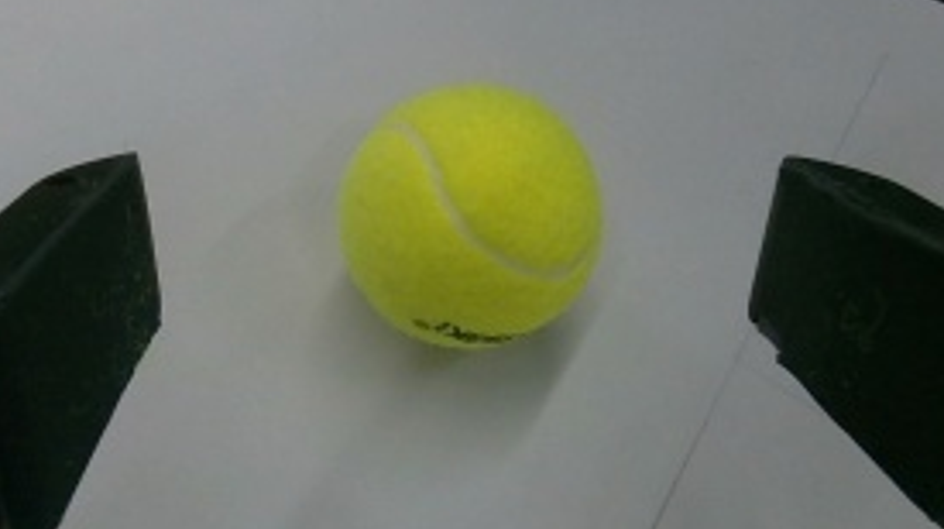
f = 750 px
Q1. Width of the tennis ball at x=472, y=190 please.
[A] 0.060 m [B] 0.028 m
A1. [A] 0.060 m

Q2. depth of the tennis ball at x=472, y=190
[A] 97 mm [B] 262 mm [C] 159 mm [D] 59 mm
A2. [C] 159 mm

